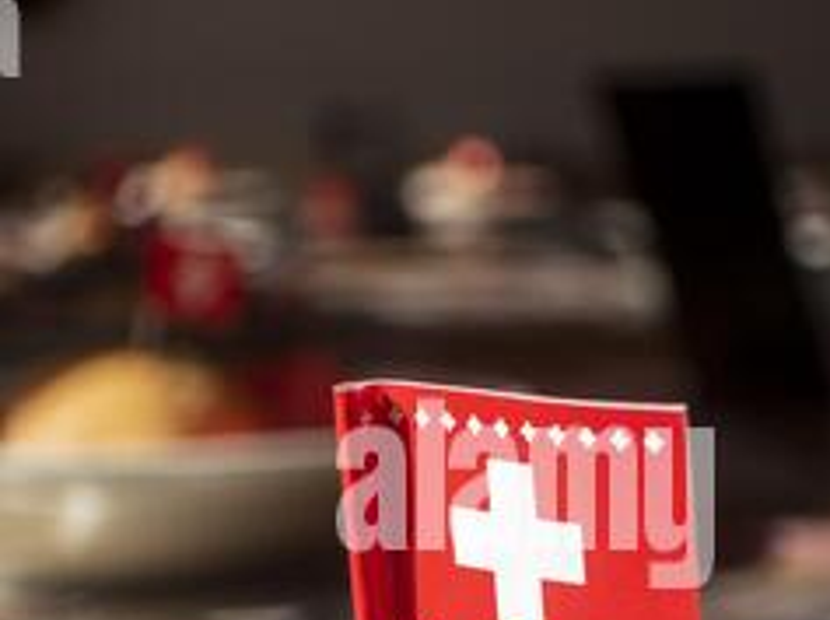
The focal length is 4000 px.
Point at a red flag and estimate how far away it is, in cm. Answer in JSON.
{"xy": [523, 541], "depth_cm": 39.4}
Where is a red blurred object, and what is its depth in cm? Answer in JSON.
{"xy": [194, 278], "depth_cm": 90.9}
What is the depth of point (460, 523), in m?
0.40
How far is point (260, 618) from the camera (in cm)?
72.4
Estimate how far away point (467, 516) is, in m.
0.40
